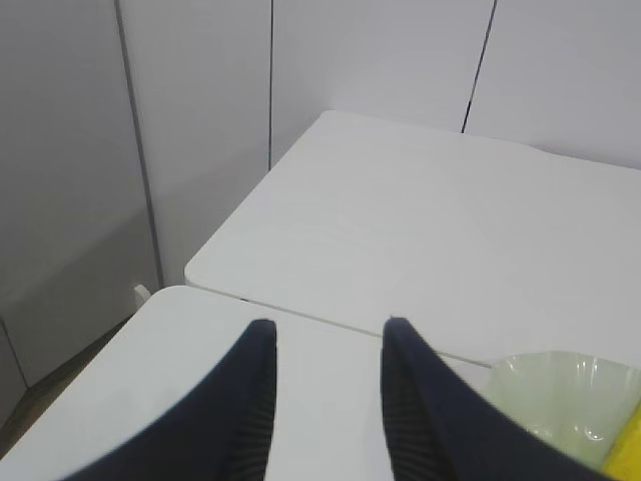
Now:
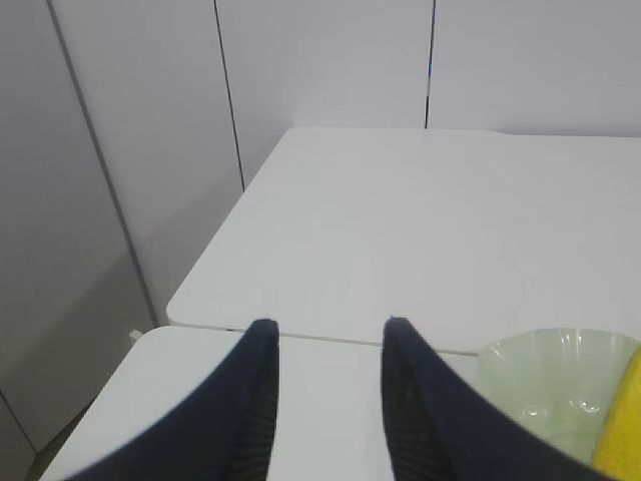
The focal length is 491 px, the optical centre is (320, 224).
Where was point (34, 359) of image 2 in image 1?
[39, 297]
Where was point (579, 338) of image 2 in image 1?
[595, 366]
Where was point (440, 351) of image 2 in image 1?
[450, 355]
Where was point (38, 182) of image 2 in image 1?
[70, 125]
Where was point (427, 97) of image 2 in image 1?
[469, 102]
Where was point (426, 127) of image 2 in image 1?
[462, 131]
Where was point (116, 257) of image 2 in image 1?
[133, 211]
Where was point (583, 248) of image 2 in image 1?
[606, 278]
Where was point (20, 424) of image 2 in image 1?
[16, 358]
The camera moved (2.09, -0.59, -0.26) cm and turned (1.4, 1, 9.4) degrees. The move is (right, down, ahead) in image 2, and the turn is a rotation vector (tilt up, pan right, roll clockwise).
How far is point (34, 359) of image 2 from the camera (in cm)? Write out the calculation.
Match in image 1: (39, 297)
Lens distortion: small
With the camera's turn undone = (39, 297) rotated by (-1.4, -1, -9.4) degrees = (43, 356)
Disparity in x = 43 - 34 = 9 px, too small to triangulate
Depth by eye ≈ 103.8 cm
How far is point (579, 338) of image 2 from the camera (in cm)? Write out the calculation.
Match in image 1: (595, 366)
Lens distortion: small
With the camera's turn undone = (595, 366) rotated by (-1.4, -1, -9.4) degrees = (606, 331)
Disparity in x = 606 - 579 = 27 px
Pixels from centre = 606 - 320 = 286 px
Depth = (focal length · move right - pixels from centre · move ahead) / disparity = (491 · 2.09 - 286 · (-0.26)) / 27 = (1026.19 - (-74.36)) / 27 = 1100.55 / 27 = 40.8 cm
